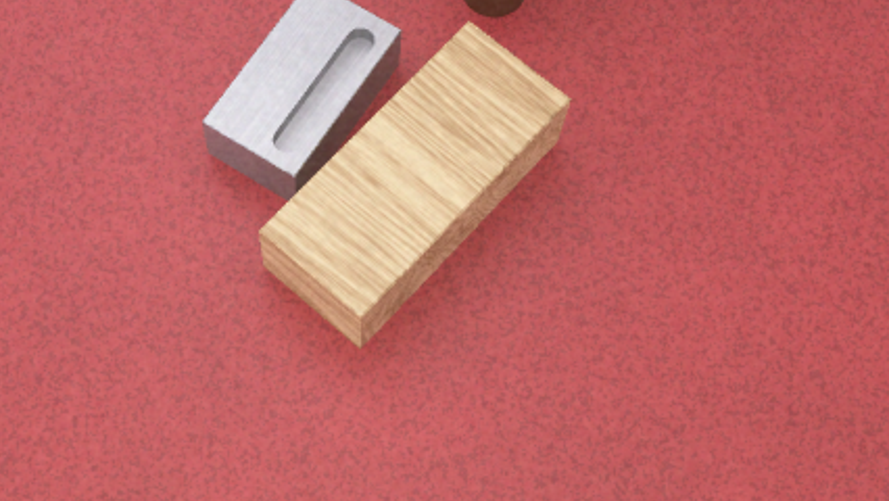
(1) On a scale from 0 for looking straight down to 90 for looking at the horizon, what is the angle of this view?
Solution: About 22 deg
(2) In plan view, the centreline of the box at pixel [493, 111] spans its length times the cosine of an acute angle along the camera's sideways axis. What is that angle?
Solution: About 49 deg
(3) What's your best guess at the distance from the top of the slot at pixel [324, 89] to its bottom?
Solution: About 0.008 meters
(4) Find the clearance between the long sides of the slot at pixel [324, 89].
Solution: About 0.012 meters
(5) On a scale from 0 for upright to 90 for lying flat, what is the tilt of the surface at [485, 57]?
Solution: About 90 deg
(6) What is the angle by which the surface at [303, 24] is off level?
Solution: About 0 deg
